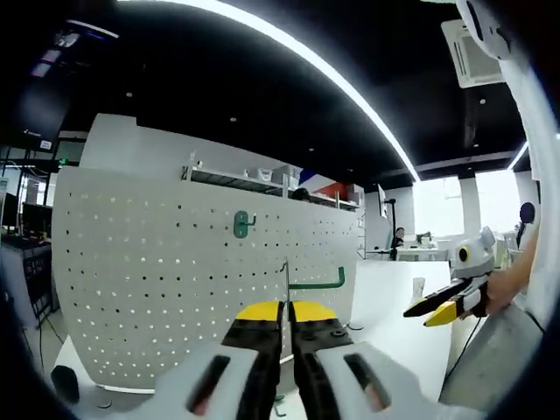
Depth of the white pegboard seen at [157, 254] from the viewer? Answer: approximately 20.6 centimeters
Depth of the green hook mount seen at [242, 224] from the viewer? Answer: approximately 29.7 centimeters
Depth of the point at [389, 192] from the viewer? Answer: approximately 532.3 centimeters
Depth of the point at [245, 175] from the viewer? Answer: approximately 259.1 centimeters
